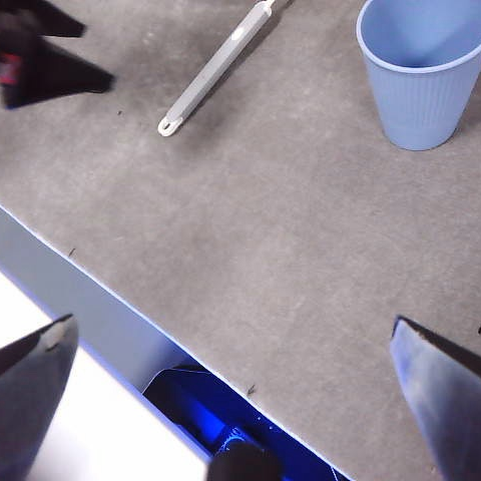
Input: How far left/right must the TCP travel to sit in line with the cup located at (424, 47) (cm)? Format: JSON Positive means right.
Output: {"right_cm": 13.4}
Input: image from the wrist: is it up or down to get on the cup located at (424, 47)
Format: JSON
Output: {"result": "up"}
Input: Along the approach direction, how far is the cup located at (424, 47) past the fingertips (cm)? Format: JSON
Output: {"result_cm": 23.6}
